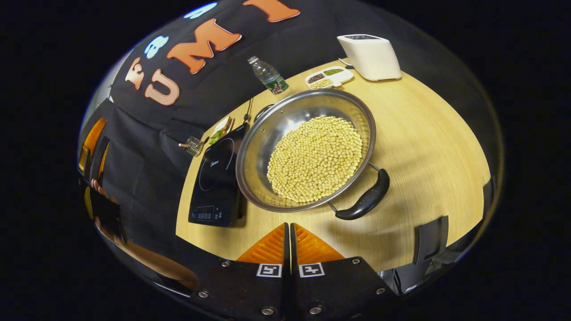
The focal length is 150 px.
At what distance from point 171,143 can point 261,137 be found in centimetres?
93.0

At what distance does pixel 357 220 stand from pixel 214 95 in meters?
0.906

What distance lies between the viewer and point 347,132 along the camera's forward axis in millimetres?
229

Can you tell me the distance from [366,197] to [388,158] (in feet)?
0.339

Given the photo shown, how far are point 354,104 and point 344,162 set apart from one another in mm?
110

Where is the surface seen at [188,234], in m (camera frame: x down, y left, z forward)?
(0.316, 0.385, 0.401)

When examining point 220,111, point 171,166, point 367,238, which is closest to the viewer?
point 367,238

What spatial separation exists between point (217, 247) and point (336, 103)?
474 mm

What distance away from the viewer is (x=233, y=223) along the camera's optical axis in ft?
0.806

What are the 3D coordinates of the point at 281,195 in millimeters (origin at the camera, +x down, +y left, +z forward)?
(62, 9, 244)

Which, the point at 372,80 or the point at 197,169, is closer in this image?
the point at 372,80

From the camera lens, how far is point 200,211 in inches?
12.75

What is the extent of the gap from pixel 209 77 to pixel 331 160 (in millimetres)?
792

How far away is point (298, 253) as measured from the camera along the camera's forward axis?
86mm

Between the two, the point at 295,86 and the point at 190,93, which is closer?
the point at 295,86

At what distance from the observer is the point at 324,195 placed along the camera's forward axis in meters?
0.197

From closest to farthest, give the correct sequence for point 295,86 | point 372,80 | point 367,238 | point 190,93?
point 367,238
point 372,80
point 295,86
point 190,93

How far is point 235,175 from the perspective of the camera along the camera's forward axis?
305 millimetres

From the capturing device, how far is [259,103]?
1.865 feet

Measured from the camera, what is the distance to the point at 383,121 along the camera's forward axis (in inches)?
8.50

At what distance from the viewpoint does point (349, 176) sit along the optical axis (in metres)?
0.189

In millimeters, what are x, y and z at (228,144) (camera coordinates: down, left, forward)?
(-68, 177, 408)

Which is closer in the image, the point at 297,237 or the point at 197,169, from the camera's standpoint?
the point at 297,237
